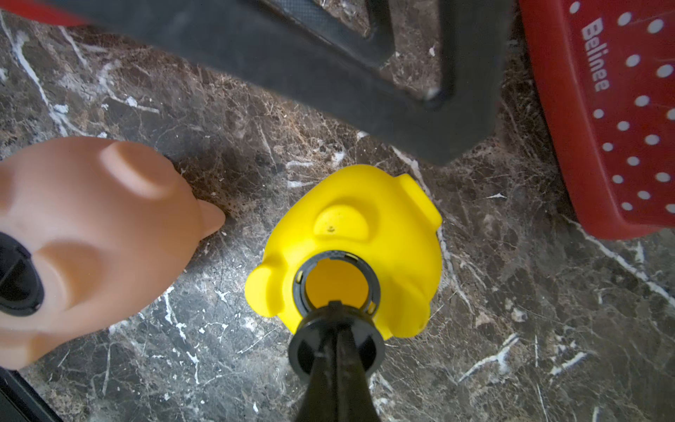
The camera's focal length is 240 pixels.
How far sideways must you move the gripper to be aligned with the black round plug at (303, 350) (millimeters)? Digits only. Use signs: + is left.

+13

depth of the black round plug at (303, 350)
(Unit: millimeters) Digits only.

92

